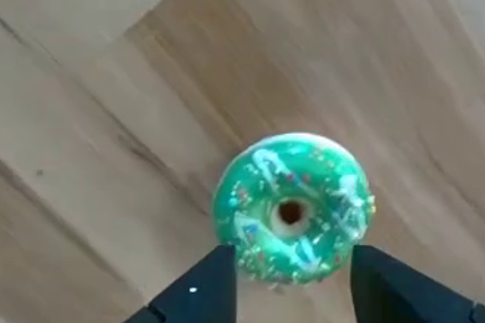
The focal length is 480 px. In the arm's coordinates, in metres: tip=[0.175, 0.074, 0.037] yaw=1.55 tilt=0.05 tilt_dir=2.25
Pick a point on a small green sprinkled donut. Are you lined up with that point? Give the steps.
Small green sprinkled donut: pixel (293, 201)
Going straight down, the gripper lands at: (288, 206)
Gap right in the picture ≈ 0.002 m
Gap up in the picture ≈ 0.001 m
Picture right, in the arm's axes = (cos(yaw), sin(yaw)) = (cos(1.55), sin(1.55)) = (0.021, 1.000)
Picture up, in the arm's axes = (-sin(yaw), cos(yaw)) = (-1.000, 0.021)
Move = gap right × picture right + gap up × picture up = 0.002 × (0.021, 1.000) + 0.001 × (-1.000, 0.021) = (-0.001, 0.002) m
New position = tip + move = (0.175, 0.074) + (-0.001, 0.002) = (0.174, 0.076) m
Length of the move = √((-0.001)² + 0.002²) = 0.002 m
Lined up (within 0.02 m)? 0.002 < 0.02, so yes
